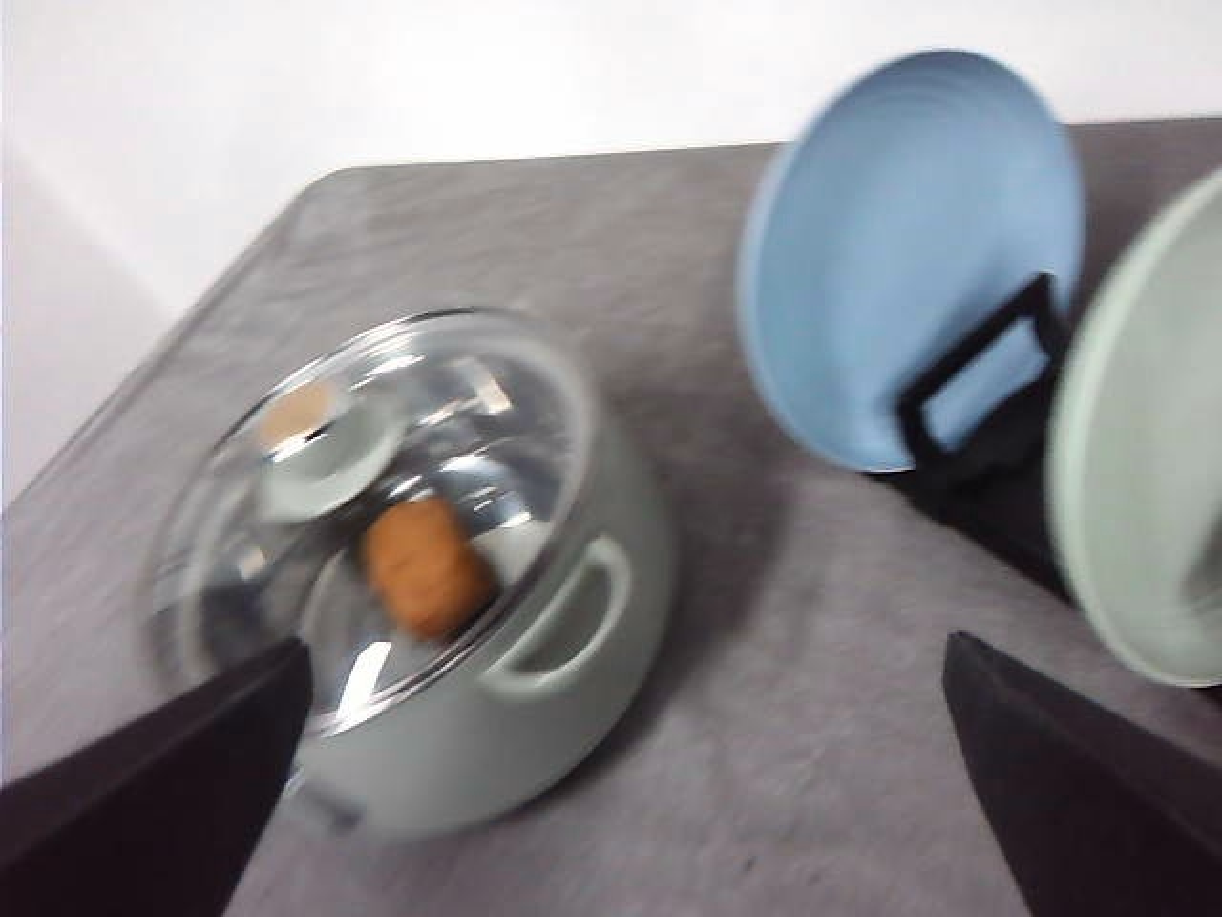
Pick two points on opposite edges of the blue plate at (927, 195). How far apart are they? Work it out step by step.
Real size ≈ 20.0 cm
Edge pixels: (762, 392), (1045, 106)
Size in pixels = √((1045 − 762)² + (392 − 106)²) = 402 px
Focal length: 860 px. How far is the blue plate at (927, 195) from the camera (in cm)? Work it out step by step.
Distance = focal length × real size ÷ size in pixels = 860 × 20.0 ÷ 402 = 42.8 cm
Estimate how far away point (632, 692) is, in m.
0.420
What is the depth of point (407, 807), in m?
0.380
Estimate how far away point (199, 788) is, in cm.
8.7
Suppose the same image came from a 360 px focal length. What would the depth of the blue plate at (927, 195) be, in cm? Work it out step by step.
Distance = focal length × real size ÷ size in pixels = 360 × 20.0 ÷ 402 = 17.9 cm
